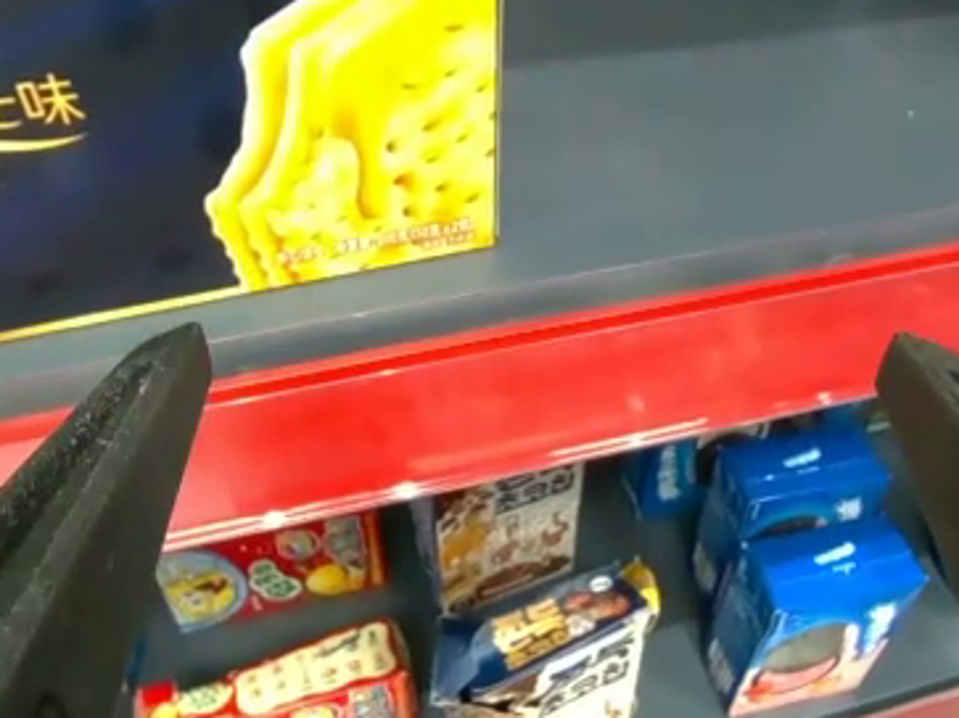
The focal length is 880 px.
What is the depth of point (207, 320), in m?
0.21
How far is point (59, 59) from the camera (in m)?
0.17
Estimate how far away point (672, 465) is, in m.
0.63
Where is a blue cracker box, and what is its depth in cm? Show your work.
Location: (820, 592)
Endpoints: (710, 634), (917, 593)
Size in pixels = √((917 − 710)² + (634 − 593)²) = 211 px
Actual size ≈ 12.3 cm
Depth = focal length × actual size / size in pixels = 880 × 12.3 / 211 = 51.3 cm
